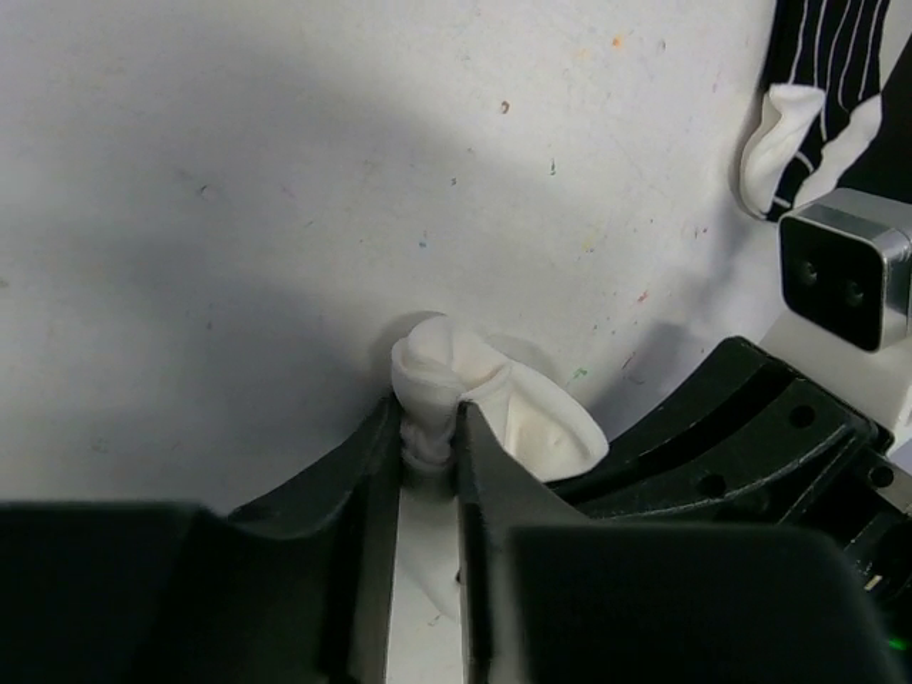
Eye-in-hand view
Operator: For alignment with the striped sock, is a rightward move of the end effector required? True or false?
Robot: True
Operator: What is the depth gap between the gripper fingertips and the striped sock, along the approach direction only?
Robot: I'd say 13.5 cm.
